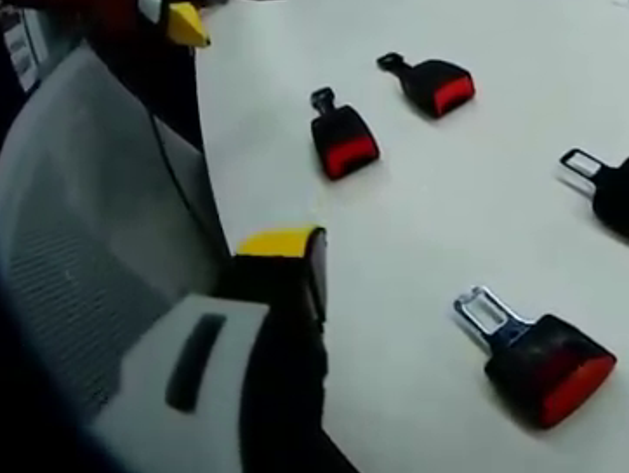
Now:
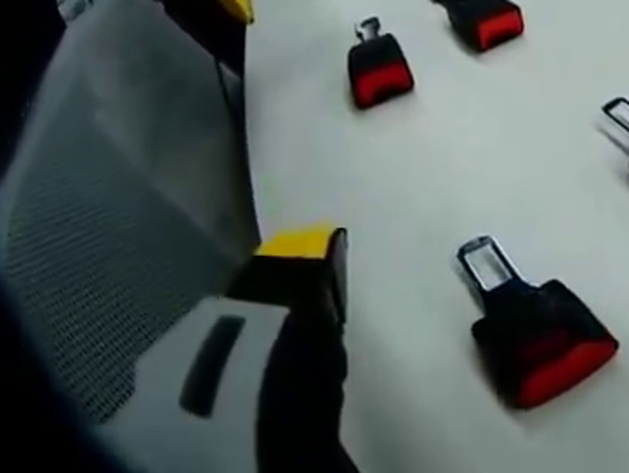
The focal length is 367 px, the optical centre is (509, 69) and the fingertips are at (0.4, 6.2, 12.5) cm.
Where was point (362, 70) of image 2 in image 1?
[329, 143]
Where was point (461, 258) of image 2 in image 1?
[458, 309]
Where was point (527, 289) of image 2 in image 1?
[524, 327]
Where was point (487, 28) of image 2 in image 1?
[442, 95]
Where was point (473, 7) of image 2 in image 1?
[426, 76]
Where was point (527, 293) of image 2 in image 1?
[525, 330]
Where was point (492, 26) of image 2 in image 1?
[446, 93]
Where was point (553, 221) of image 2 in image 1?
[532, 265]
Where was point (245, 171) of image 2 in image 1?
[218, 243]
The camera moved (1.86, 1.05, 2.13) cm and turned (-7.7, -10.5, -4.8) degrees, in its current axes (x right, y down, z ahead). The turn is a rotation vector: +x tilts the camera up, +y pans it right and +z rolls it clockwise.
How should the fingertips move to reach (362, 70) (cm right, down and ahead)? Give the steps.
In image 1: (329, 143)
Lens distortion: too large to triangulate
Estimated depth ≈ 26.9 cm
Right of the camera ≈ -11.4 cm
Down from the camera ≈ 0.1 cm
Offset = (right, down, depth) - fingertips = (-11.4, 0.1, 26.9) - (0.4, 6.2, 12.5) = (-11.8, -6.1, 14.4) cm
Between the fingers? no
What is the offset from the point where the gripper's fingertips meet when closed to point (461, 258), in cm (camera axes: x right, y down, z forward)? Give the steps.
In image 1: (458, 309)
Lens distortion: too large to triangulate
Estimated depth ≈ 16.8 cm
Right of the camera ≈ -2.4 cm
Down from the camera ≈ 9.6 cm
Offset = (right, down, depth) - fingertips = (-2.4, 9.6, 16.8) - (0.4, 6.2, 12.5) = (-2.8, 3.4, 4.3) cm
Between the fingers? no
